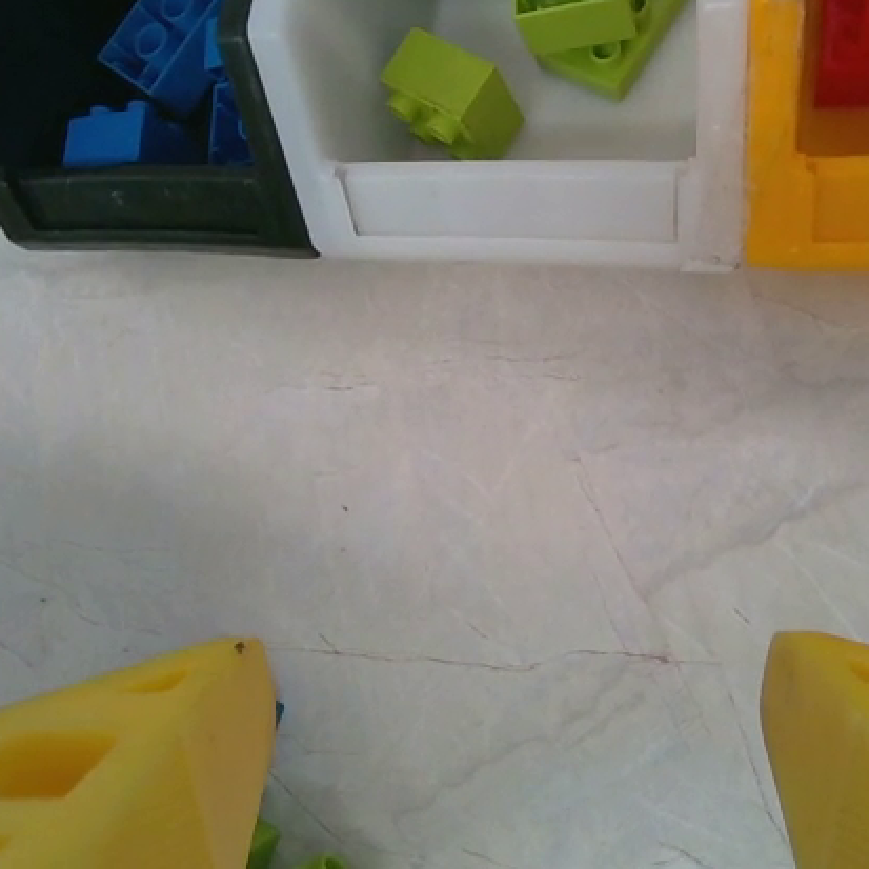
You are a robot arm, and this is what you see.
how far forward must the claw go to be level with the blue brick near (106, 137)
approximately 20.9 cm

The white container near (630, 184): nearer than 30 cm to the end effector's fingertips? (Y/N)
Y

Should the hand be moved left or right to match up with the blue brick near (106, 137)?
left

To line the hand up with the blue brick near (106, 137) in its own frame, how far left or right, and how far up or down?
13.4 cm left, then 2.0 cm up

